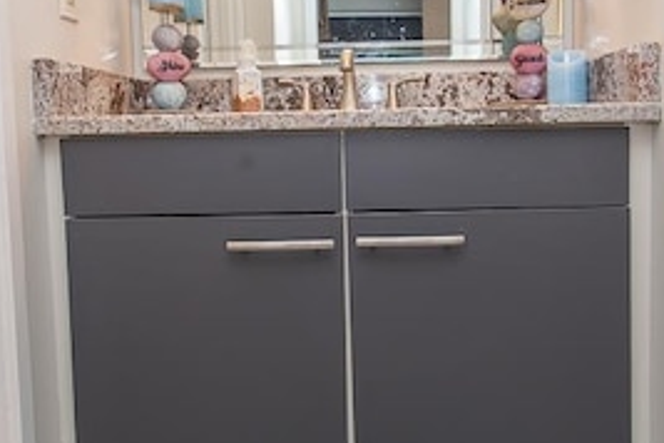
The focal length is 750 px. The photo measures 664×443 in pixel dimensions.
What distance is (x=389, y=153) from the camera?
1303 millimetres

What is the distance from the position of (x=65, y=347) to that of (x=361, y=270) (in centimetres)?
55

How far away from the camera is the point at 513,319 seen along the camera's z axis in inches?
51.6

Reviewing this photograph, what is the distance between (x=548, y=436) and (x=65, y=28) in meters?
1.17

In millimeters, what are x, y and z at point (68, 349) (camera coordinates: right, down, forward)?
(-468, 227, 1373)

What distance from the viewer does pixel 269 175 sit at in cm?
132

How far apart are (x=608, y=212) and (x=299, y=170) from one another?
21.2 inches

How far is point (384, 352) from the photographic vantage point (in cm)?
134

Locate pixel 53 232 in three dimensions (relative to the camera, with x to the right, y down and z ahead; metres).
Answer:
(-0.49, 0.02, 1.34)

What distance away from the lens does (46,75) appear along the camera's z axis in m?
1.31

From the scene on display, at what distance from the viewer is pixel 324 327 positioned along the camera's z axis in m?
1.34

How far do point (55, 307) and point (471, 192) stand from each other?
2.48 ft

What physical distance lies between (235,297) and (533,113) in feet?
1.99

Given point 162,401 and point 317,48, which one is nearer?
point 162,401

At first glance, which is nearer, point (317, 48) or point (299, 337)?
point (299, 337)

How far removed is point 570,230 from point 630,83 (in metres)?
0.29

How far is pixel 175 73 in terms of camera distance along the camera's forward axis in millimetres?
1641

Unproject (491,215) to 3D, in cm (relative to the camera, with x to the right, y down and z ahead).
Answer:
(28, -1, 130)

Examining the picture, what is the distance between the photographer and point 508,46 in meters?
1.69

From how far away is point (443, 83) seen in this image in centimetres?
180

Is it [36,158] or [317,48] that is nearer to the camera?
[36,158]
